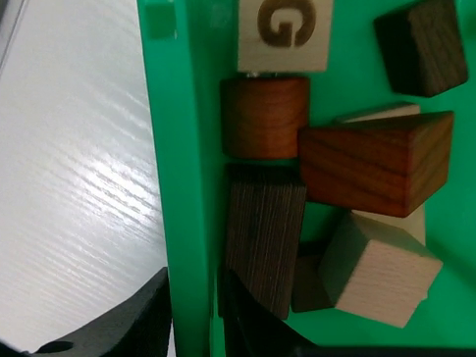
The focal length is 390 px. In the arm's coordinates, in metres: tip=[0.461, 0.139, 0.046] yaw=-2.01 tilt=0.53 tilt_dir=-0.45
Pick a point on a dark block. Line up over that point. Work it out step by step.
Dark block: at (264, 240)
Where the gripper would land: (196, 273)
Error right in the image ~ 0.027 m
Error up in the image ~ 0.011 m
Image right, in the arm's axes = (cos(yaw), sin(yaw)) = (cos(-2.01), sin(-2.01)) = (-0.425, -0.905)
Image up, in the arm's axes = (-sin(yaw), cos(yaw)) = (0.905, -0.425)
Move = error right * image right + error up * image up = 0.027 * (-0.425, -0.905) + 0.011 * (0.905, -0.425) = (-0.002, -0.029) m
Goal = tip + move = (0.461, 0.139) + (-0.002, -0.029) = (0.459, 0.110) m
Length of the move = sqrt((-0.002)**2 + (-0.029)**2) = 0.029 m
Lined up before moving (within 0.02 m)? 0.029 >= 0.02, so no
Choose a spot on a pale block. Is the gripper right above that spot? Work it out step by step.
Pale block: at (285, 29)
Where the gripper would land: (196, 273)
Error right in the image ~ 0.031 m
Error up in the image ~ 0.087 m
Image right, in the arm's axes = (cos(yaw), sin(yaw)) = (cos(-2.01), sin(-2.01)) = (-0.425, -0.905)
Image up, in the arm's axes = (-sin(yaw), cos(yaw)) = (0.905, -0.425)
Move = error right * image right + error up * image up = 0.031 * (-0.425, -0.905) + 0.087 * (0.905, -0.425) = (0.066, -0.065) m
Goal = tip + move = (0.461, 0.139) + (0.066, -0.065) = (0.527, 0.074) m
Length of the move = sqrt(0.066**2 + (-0.065)**2) = 0.093 m
Lined up (within 0.02 m)? 0.093 >= 0.02, so no
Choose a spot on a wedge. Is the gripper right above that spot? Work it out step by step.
Wedge: at (377, 165)
Where the gripper would land: (196, 273)
Error right in the image ~ 0.065 m
Error up in the image ~ 0.043 m
Image right, in the arm's axes = (cos(yaw), sin(yaw)) = (cos(-2.01), sin(-2.01)) = (-0.425, -0.905)
Image up, in the arm's axes = (-sin(yaw), cos(yaw)) = (0.905, -0.425)
Move = error right * image right + error up * image up = 0.065 * (-0.425, -0.905) + 0.043 * (0.905, -0.425) = (0.011, -0.077) m
Goal = tip + move = (0.461, 0.139) + (0.011, -0.077) = (0.472, 0.062) m
Length of the move = sqrt(0.011**2 + (-0.077)**2) = 0.078 m
Lined up (within 0.02 m)? 0.078 >= 0.02, so no
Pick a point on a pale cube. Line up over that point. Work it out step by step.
Pale cube: at (380, 270)
Where the gripper would land: (196, 273)
Error right in the image ~ 0.074 m
Error up in the image ~ 0.000 m
Image right, in the arm's axes = (cos(yaw), sin(yaw)) = (cos(-2.01), sin(-2.01)) = (-0.425, -0.905)
Image up, in the arm's axes = (-sin(yaw), cos(yaw)) = (0.905, -0.425)
Move = error right * image right + error up * image up = 0.074 * (-0.425, -0.905) + 0.000 * (0.905, -0.425) = (-0.031, -0.067) m
Goal = tip + move = (0.461, 0.139) + (-0.031, -0.067) = (0.430, 0.072) m
Length of the move = sqrt((-0.031)**2 + (-0.067)**2) = 0.074 m
Lined up before moving (within 0.02 m)? 0.074 >= 0.02, so no
